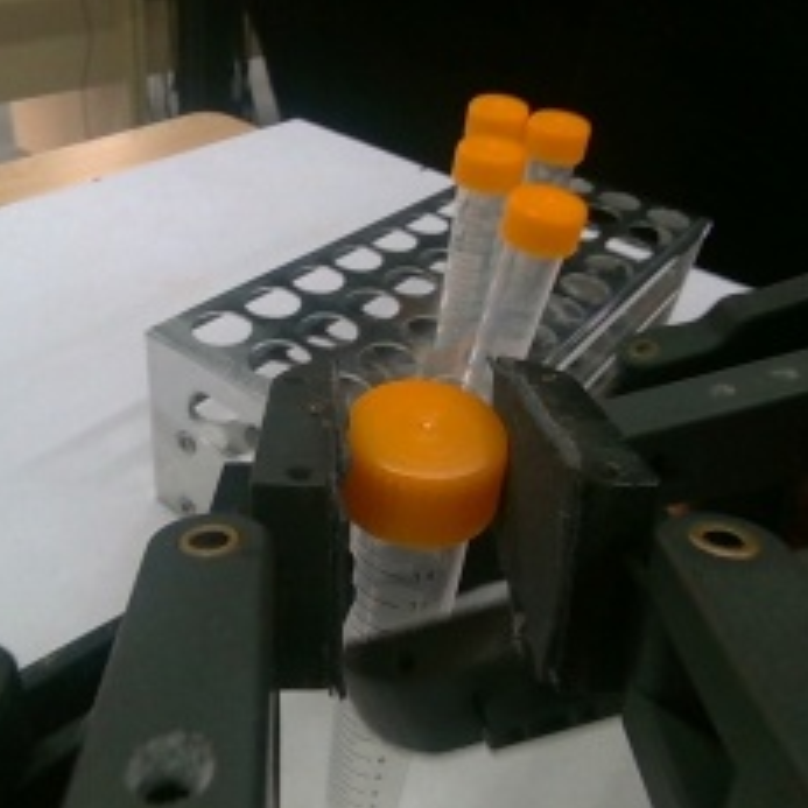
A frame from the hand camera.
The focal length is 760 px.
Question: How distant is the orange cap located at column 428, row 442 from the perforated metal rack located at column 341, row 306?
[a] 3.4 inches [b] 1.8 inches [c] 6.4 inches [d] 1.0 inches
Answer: c

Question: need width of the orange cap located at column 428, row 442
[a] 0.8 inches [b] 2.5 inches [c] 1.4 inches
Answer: a

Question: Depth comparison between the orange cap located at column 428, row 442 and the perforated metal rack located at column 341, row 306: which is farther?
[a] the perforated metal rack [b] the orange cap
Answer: a

